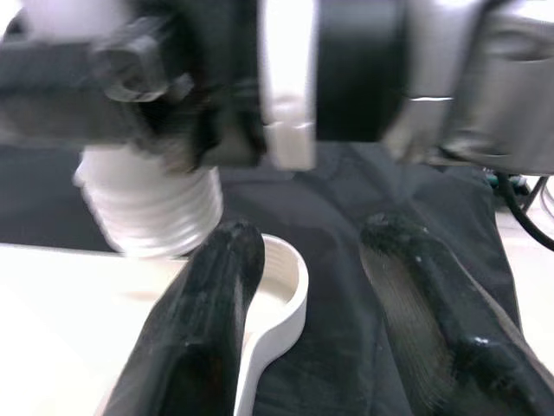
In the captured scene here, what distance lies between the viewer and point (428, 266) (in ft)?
0.22

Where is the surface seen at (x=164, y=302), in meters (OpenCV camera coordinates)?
(-0.022, 0.018, 0.067)

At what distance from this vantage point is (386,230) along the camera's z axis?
0.276 feet

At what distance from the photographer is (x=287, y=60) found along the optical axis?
71 millimetres

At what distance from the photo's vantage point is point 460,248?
25.3 cm

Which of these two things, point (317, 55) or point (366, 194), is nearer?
point (317, 55)

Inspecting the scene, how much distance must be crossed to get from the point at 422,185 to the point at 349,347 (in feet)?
0.53

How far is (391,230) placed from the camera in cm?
8.2

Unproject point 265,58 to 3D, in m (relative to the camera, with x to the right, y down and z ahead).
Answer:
(-0.003, -0.029, 0.071)

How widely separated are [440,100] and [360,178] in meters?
0.23

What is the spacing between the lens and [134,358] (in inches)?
2.38

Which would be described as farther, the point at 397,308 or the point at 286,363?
the point at 286,363

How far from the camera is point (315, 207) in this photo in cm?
28.0

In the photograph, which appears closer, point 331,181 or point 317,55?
point 317,55

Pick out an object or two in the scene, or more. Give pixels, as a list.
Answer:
- corner socket (282, 286)

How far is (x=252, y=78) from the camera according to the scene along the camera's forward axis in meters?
0.07

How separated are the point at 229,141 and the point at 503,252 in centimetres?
24.7
